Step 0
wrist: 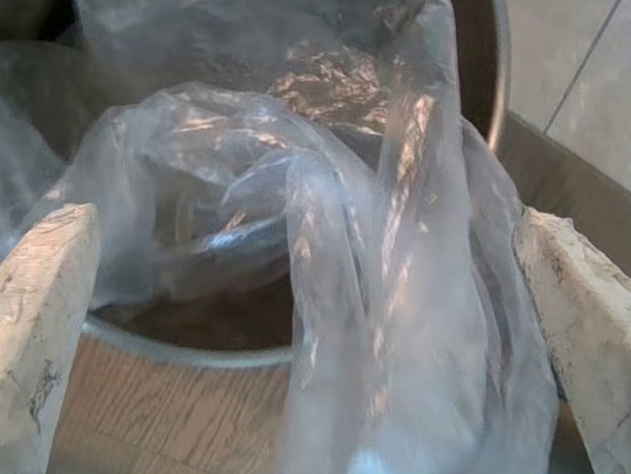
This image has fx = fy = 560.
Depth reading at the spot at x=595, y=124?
63.3 centimeters.
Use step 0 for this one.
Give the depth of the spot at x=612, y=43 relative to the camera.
62.6 centimeters.
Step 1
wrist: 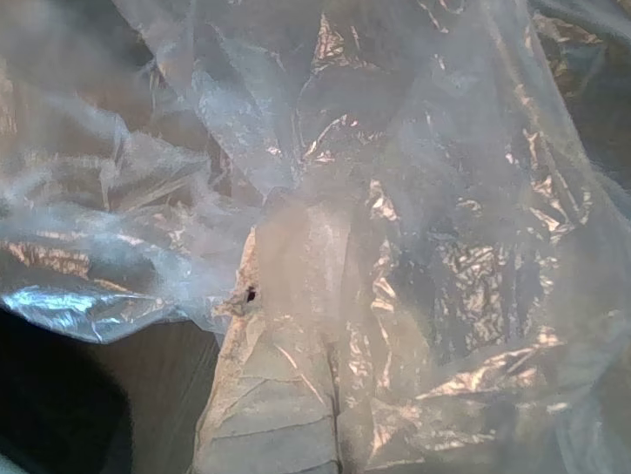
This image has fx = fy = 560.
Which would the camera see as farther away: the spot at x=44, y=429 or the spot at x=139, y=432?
The spot at x=139, y=432.
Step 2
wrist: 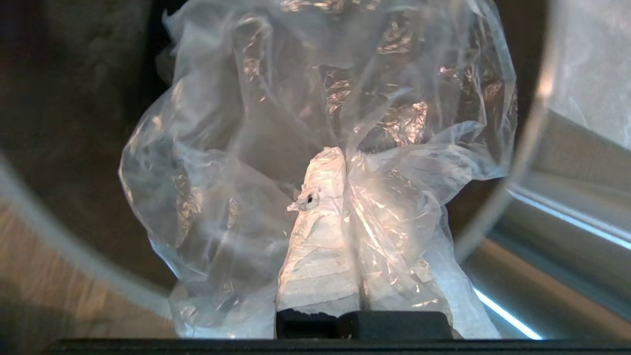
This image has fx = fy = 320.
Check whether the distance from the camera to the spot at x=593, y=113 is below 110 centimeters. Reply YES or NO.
YES.
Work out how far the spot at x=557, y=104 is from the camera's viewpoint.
54.6 centimeters.
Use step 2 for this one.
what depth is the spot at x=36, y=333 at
40.6 centimeters.
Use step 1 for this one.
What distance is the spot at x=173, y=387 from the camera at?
64.6 centimeters.
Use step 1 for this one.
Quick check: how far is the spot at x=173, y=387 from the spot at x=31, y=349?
22.5 centimeters.
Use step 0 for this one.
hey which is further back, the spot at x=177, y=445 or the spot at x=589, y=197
The spot at x=589, y=197.
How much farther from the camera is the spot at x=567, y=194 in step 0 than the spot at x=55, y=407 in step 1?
20.8 centimeters.
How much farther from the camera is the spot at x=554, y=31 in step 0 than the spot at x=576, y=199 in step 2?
28.3 centimeters.
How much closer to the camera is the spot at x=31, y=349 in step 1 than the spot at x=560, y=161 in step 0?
17.5 centimeters.
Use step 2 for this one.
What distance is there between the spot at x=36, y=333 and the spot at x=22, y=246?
12.2 centimeters.
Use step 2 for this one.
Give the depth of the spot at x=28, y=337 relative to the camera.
40.6 centimeters.
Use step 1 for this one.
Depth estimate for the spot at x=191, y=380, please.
63.5 centimeters.
